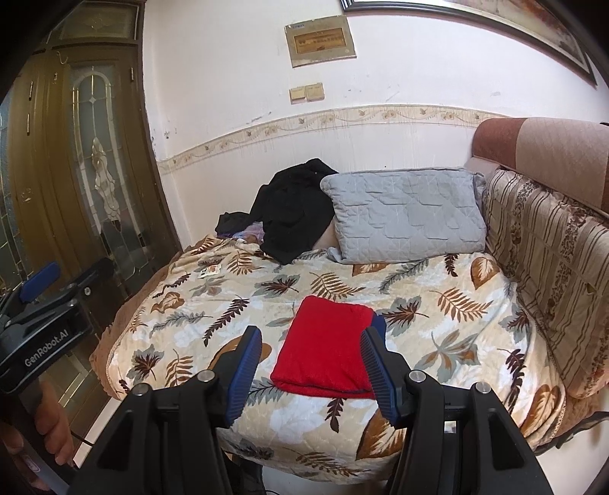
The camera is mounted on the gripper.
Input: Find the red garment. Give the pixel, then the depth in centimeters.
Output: [326, 344], 44.5 centimetres
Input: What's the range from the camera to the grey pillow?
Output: 73.8 centimetres
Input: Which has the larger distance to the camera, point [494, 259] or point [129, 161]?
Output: point [129, 161]
